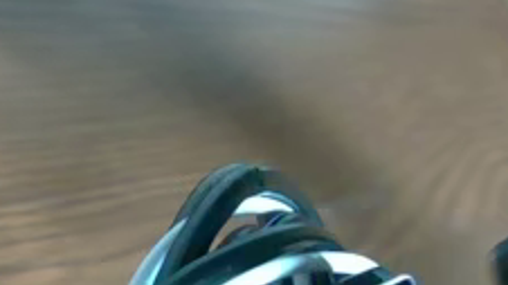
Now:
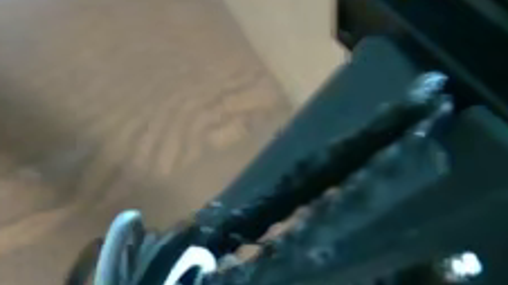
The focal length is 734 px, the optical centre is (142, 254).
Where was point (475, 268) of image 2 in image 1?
out of view
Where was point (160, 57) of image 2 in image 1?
[465, 103]
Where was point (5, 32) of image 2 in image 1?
[313, 68]
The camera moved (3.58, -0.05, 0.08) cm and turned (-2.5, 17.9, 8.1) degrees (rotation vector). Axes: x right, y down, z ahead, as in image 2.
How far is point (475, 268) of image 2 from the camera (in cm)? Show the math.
Match in image 1: out of view, so can't triangulate
Depth ~ 12.8 cm
